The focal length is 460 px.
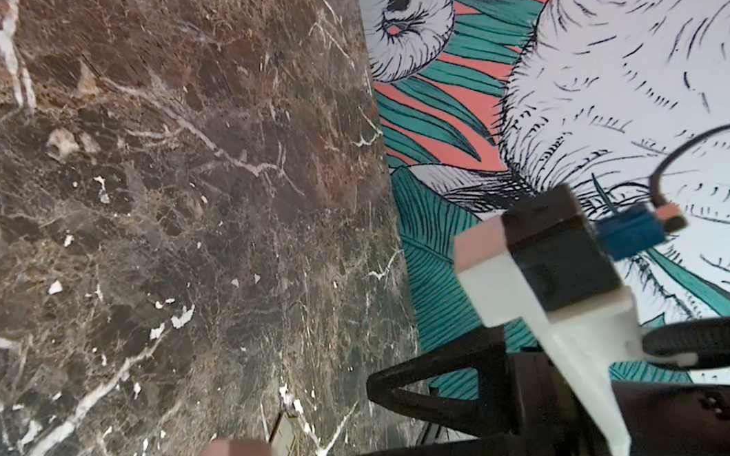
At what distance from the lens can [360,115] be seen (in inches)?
25.94

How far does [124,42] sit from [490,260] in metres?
0.204

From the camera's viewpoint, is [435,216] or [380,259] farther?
[435,216]

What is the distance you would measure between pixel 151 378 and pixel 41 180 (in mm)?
99

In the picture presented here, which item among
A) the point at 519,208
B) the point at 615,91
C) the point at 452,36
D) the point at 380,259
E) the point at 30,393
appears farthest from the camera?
the point at 452,36

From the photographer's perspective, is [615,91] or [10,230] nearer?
[10,230]

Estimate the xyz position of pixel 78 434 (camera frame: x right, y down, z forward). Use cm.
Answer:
(-11.4, 7.7, 16.1)

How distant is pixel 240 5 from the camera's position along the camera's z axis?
1.204ft

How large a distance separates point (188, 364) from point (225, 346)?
0.121ft

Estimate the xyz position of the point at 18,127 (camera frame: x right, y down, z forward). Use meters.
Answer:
(-0.136, -0.038, 0.160)

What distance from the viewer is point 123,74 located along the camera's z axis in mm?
223

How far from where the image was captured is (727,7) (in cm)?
72.3

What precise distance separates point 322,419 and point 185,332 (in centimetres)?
18.2

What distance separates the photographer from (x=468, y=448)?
201mm

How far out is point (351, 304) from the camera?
493mm

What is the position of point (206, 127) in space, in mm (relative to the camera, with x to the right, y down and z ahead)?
(-104, -61, 290)

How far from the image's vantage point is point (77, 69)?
0.194m

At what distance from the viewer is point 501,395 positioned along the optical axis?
258 millimetres

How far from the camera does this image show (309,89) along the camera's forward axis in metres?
0.486

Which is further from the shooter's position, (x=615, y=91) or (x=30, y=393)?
(x=615, y=91)

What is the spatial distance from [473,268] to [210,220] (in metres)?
0.165

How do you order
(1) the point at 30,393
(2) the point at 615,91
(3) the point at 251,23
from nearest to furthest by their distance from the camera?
(1) the point at 30,393 → (3) the point at 251,23 → (2) the point at 615,91

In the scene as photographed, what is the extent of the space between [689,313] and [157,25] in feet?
2.495
